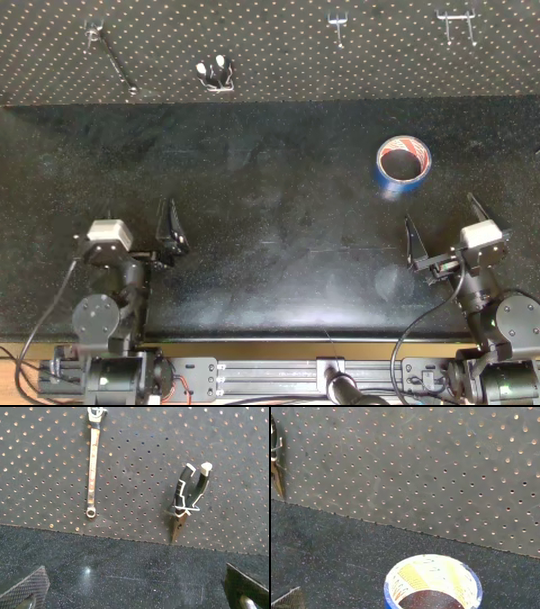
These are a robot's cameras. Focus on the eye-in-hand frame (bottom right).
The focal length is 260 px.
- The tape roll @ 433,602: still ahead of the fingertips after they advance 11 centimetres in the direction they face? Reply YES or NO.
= YES
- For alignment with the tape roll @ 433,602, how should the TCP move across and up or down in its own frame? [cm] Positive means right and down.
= [0.5, 15.8]
